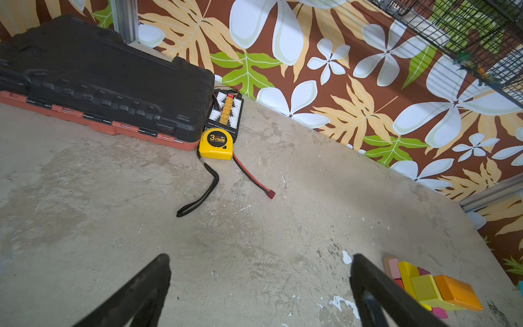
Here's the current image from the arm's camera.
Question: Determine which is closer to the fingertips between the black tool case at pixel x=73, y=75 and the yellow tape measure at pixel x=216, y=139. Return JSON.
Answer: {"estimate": "yellow tape measure"}

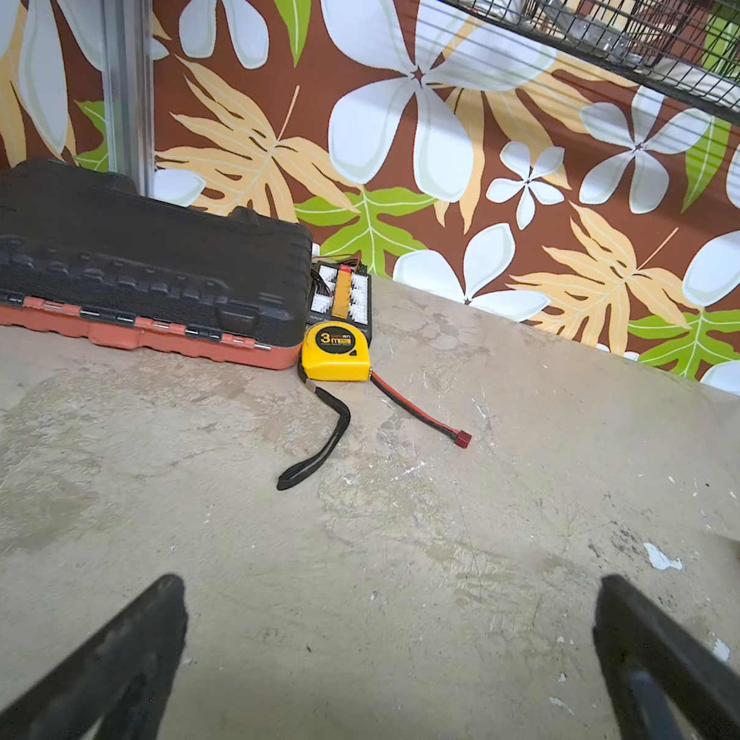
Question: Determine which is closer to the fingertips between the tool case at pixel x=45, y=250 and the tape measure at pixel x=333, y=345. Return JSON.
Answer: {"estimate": "tape measure"}

